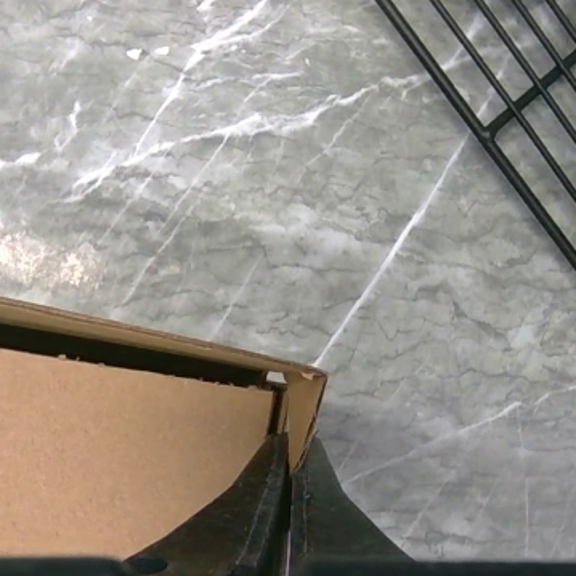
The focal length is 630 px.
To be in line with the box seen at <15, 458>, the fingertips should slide 6.0 centimeters left.
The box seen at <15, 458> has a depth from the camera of 13.8 centimeters.
